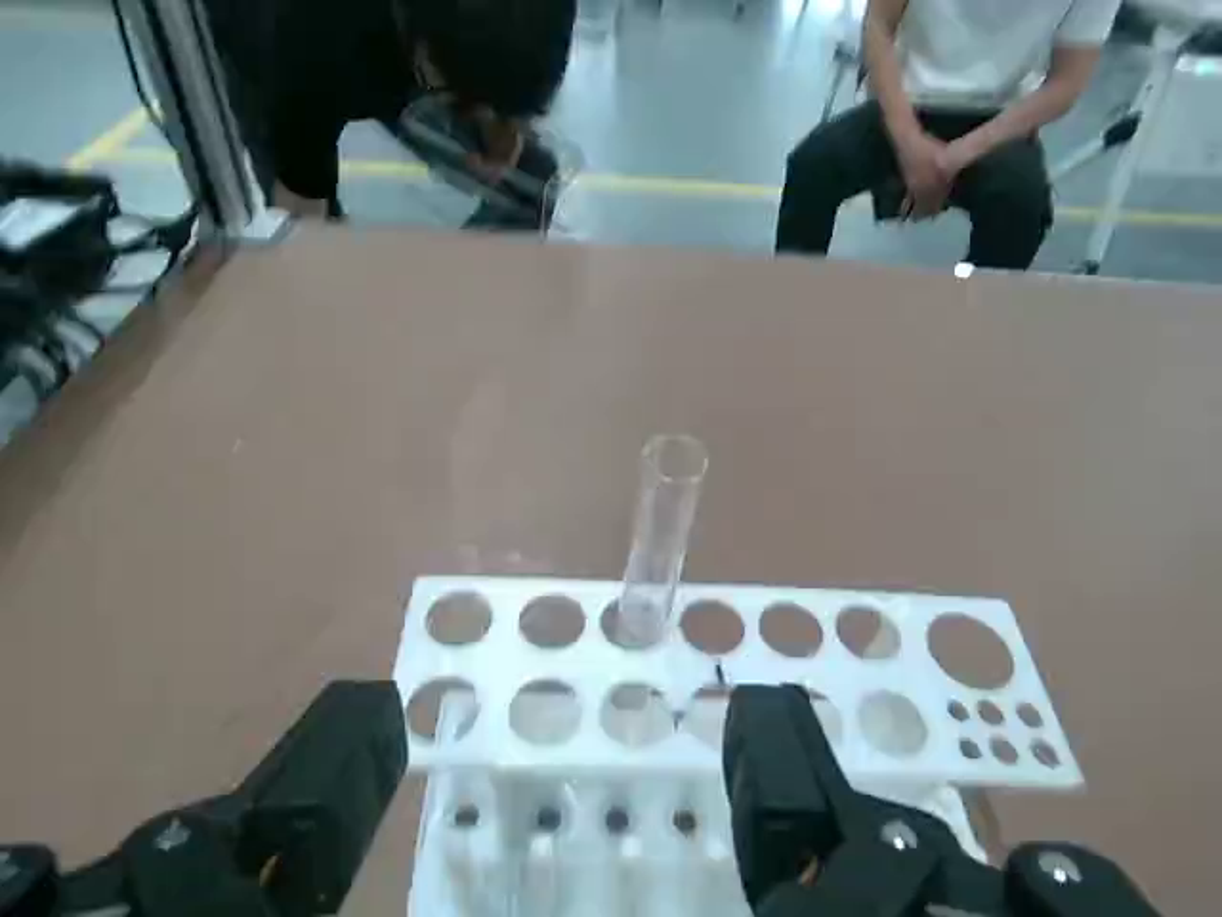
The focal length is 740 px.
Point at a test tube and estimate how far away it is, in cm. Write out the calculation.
Position in the image: (673, 459)
Edges: (635, 537), (686, 545)
Apparent size = √((686 - 635)² + (545 - 537)²) = 52 px
Physical size ≈ 1.5 cm
Distance from the camera = focal length · physical size / apparent size = 740 · 1.5 / 52 = 21.3 cm
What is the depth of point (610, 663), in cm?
24.5
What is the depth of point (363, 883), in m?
0.282
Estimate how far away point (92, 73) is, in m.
3.012
